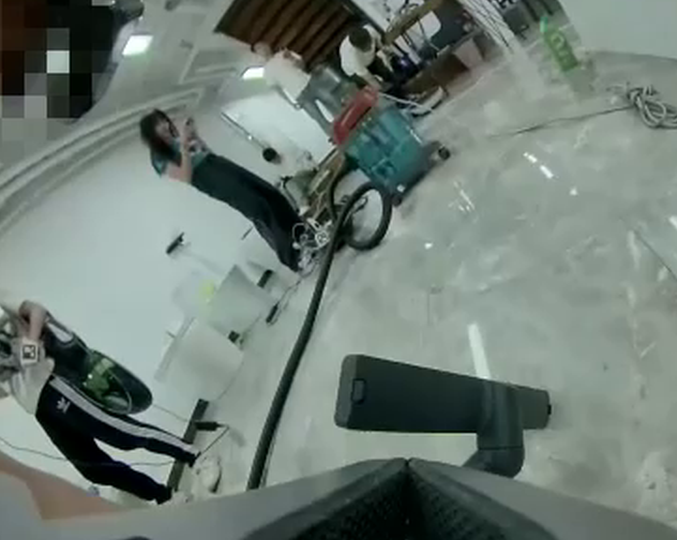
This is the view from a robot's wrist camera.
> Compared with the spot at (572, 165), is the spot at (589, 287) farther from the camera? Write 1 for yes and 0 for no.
0
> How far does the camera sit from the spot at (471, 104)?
142.8 cm
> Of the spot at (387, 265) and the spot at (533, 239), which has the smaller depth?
The spot at (533, 239)
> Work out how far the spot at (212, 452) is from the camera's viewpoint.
127.9 cm
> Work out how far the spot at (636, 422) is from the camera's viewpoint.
15.2 cm
